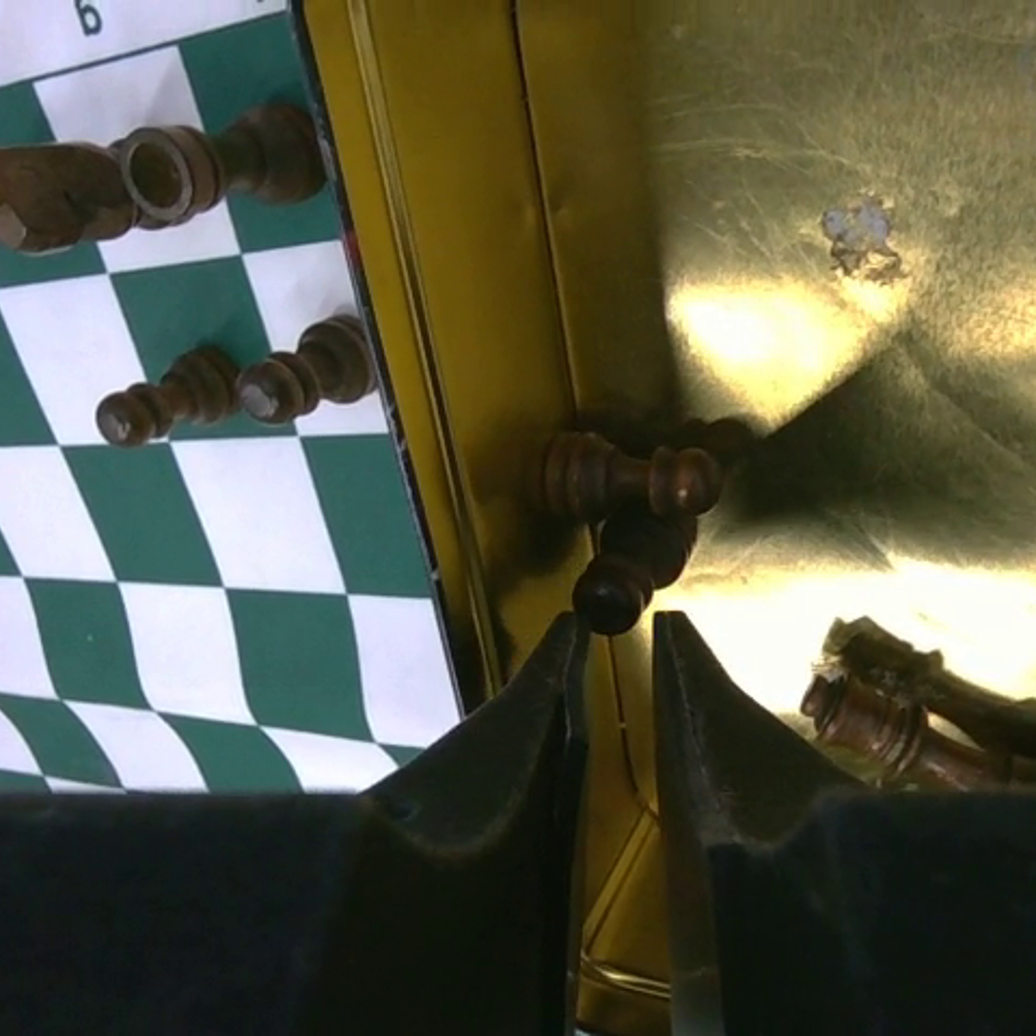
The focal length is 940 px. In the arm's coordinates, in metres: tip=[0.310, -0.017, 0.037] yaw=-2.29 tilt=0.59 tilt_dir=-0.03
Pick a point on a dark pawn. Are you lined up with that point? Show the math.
Dark pawn: pixel (141, 411)
Where the gripper would land: (679, 559)
Offset right in the picture ≈ -0.099 m
Offset up in the picture ≈ 0.024 m
Picture right, in the arm's axes = (cos(yaw), sin(yaw)) = (cos(-2.29), sin(-2.29)) = (-0.659, -0.752)
Picture up, in the arm's axes = (-sin(yaw), cos(yaw)) = (0.752, -0.659)
Move = offset right · picture right + offset up · picture up = -0.099 · (-0.659, -0.752) + 0.024 · (0.752, -0.659) = (0.083, 0.059) m
Target = tip + move = (0.310, -0.017) + (0.083, 0.059) = (0.393, 0.042) m
Length of the move = √(0.083² + 0.059²) = 0.102 m
Lined up (within 0.02 m)? 0.102 ≥ 0.02, so no
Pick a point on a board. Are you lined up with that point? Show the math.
Board: pixel (52, 614)
Where the gripper would land: (679, 559)
Offset right in the picture ≈ -0.178 m
Offset up in the picture ≈ -0.050 m
Picture right, in the arm's axes = (cos(yaw), sin(yaw)) = (cos(-2.29), sin(-2.29)) = (-0.659, -0.752)
Picture up, in the arm's axes = (-sin(yaw), cos(yaw)) = (0.752, -0.659)
Move = offset right · picture right + offset up · picture up = -0.178 · (-0.659, -0.752) + (-0.050) · (0.752, -0.659) = (0.080, 0.167) m
Target = tip + move = (0.310, -0.017) + (0.080, 0.167) = (0.390, 0.150) m
Length of the move = √(0.080² + 0.167²) = 0.185 m
Lined up (within 0.02 m)? 0.185 ≥ 0.02, so no
